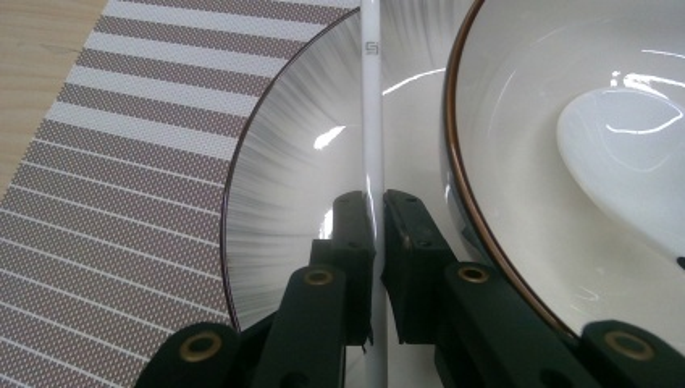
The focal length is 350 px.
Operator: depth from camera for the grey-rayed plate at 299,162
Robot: 13.9 cm
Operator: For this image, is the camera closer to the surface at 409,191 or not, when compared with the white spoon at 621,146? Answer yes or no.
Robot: no
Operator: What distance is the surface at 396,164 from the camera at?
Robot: 14.1 cm
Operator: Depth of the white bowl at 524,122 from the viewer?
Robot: 11.9 cm
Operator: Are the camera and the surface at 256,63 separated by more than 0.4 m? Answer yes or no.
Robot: no
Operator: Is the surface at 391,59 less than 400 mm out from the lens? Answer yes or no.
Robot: yes
